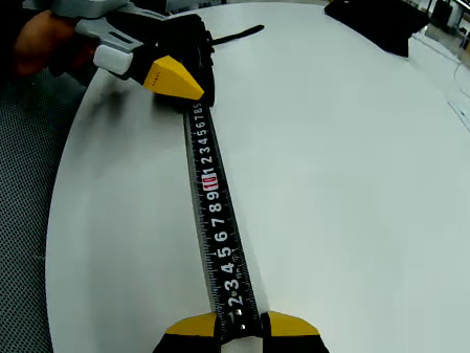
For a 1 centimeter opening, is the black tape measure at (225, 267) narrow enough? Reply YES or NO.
NO
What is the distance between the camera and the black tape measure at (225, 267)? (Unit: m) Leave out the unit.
0.115
